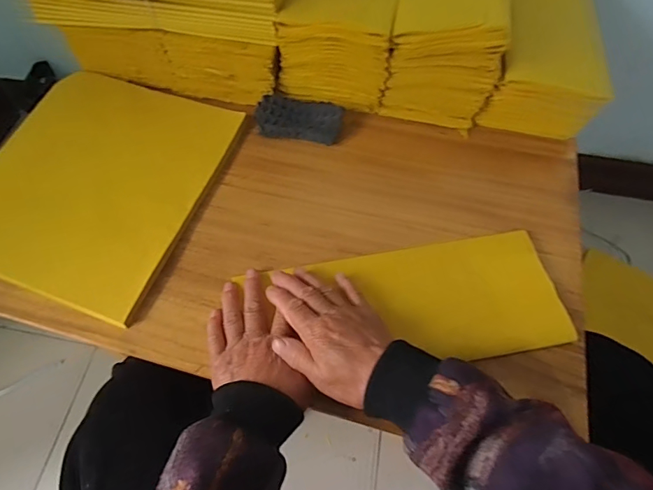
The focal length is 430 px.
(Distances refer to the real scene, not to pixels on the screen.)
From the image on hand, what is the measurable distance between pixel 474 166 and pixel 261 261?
0.926 ft

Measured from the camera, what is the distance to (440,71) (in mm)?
495

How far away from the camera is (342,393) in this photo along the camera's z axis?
0.352m

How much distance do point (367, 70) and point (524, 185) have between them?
0.754 ft

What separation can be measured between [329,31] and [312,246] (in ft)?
0.787

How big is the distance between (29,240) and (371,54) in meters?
0.433

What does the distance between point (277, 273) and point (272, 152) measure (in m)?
0.175

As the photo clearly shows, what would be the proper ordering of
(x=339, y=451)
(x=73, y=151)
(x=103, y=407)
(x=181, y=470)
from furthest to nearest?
(x=339, y=451), (x=73, y=151), (x=103, y=407), (x=181, y=470)

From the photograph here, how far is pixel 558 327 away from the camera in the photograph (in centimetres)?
42.6

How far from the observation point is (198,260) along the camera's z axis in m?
0.460

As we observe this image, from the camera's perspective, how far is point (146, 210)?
1.557 ft

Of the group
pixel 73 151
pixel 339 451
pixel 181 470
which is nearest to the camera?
pixel 181 470

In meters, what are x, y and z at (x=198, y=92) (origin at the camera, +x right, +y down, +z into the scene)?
(-0.177, -0.211, 0.574)

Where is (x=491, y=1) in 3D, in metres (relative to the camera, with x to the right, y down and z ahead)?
(0.177, -0.263, 0.462)

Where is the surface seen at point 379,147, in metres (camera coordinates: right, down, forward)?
(0.065, -0.122, 0.536)

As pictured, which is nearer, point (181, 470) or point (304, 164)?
point (181, 470)

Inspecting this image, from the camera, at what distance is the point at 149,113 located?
541 mm

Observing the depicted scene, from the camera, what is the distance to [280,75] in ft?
1.765

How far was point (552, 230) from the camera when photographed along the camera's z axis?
484mm

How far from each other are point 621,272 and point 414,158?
546 mm

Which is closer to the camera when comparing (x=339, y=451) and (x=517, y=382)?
(x=517, y=382)

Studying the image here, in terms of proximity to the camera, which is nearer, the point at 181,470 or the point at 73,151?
the point at 181,470

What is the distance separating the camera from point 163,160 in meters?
0.508
